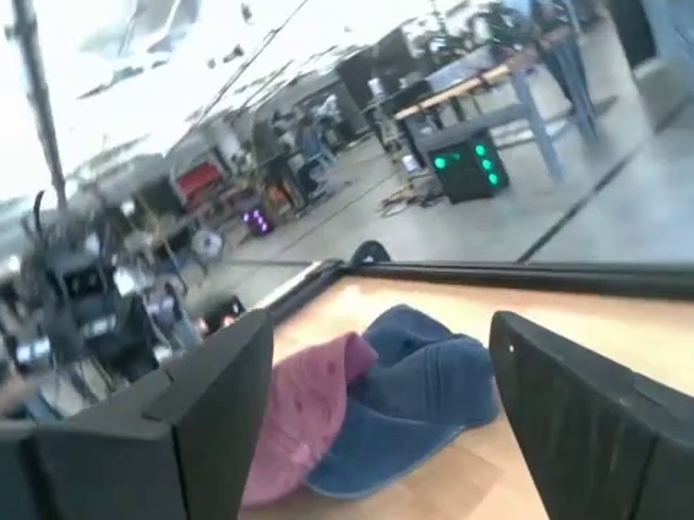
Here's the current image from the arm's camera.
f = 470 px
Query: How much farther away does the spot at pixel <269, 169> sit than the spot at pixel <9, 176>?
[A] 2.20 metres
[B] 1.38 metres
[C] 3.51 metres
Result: [B]
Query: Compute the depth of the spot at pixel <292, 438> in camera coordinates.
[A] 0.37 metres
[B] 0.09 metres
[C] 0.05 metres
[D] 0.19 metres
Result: [A]
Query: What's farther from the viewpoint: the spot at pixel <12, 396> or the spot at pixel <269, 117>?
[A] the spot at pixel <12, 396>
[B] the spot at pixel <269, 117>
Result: [B]
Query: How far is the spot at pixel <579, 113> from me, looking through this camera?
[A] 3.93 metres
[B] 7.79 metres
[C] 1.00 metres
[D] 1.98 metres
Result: [A]
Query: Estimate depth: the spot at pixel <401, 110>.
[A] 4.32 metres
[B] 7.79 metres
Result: [A]
